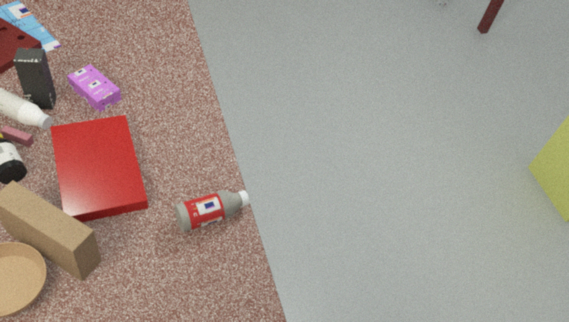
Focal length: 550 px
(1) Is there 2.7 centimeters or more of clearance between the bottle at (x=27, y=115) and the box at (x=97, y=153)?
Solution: No
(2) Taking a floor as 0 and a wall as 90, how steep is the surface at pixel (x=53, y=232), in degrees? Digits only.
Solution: 0
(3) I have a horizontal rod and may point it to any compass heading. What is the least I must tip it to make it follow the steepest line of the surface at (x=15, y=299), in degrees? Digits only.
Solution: 0
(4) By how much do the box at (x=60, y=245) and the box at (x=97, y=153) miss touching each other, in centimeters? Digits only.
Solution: 2.1
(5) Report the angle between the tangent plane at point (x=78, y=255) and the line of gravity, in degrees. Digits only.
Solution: 0
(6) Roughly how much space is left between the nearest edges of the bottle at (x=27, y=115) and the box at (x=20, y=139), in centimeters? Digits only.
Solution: 2.2
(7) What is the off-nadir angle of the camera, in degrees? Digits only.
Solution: 39
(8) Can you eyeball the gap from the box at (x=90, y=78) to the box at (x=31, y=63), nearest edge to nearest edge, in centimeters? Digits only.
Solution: 3.8
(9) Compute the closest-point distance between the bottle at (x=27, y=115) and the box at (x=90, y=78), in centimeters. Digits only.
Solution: 9.3
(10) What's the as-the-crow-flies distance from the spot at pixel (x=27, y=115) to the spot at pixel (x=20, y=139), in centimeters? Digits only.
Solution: 5.2
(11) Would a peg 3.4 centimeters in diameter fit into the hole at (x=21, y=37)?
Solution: No
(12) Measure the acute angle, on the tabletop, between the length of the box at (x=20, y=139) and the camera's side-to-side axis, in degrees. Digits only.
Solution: 19
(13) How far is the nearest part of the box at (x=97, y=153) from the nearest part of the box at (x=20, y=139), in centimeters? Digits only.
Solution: 3.7
